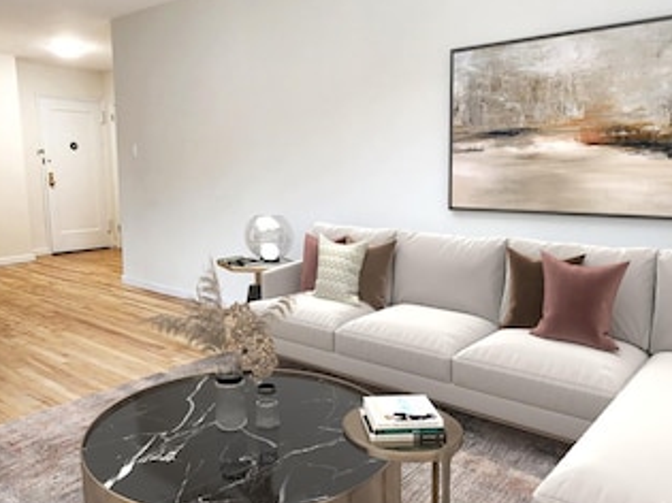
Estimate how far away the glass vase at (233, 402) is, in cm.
202.5
